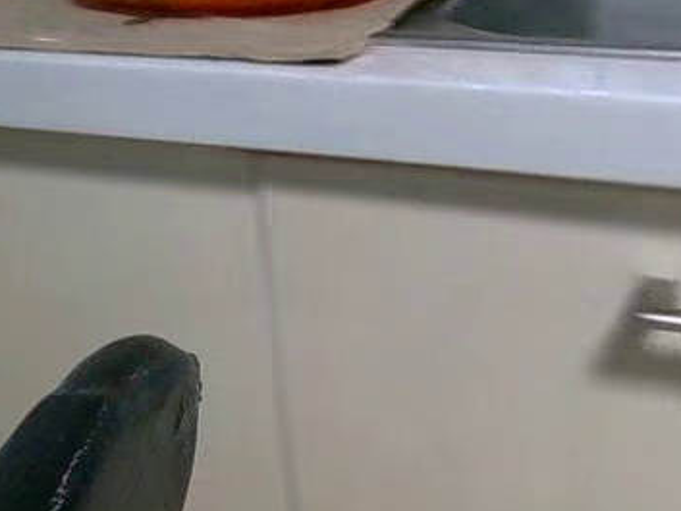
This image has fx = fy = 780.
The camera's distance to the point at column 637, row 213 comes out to 0.316 metres.
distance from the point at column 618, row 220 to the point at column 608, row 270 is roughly 0.025 metres
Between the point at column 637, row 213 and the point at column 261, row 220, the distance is 0.184 metres.
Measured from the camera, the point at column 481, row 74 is 0.333 metres away.
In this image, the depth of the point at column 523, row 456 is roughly 0.402 metres.
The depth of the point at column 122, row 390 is 0.079 metres.
